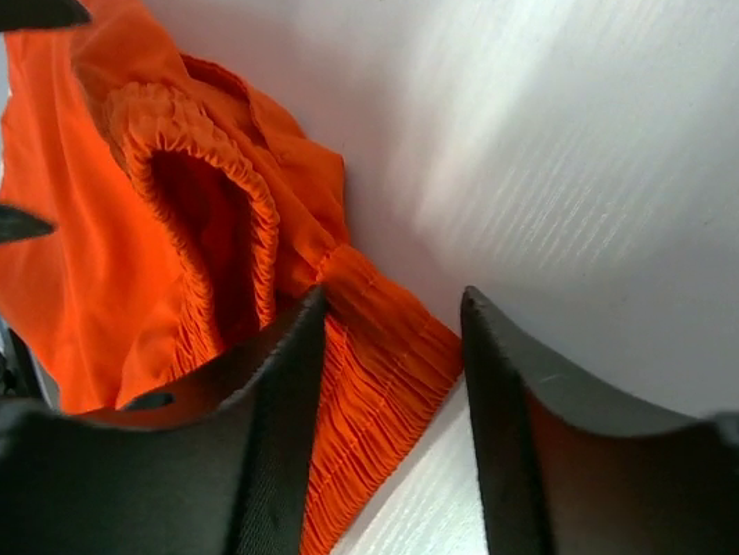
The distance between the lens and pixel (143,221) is 0.246 m.
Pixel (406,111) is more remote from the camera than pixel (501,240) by 0.025 m.
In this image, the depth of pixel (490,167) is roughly 0.149 m.
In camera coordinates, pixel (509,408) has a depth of 0.091 m.
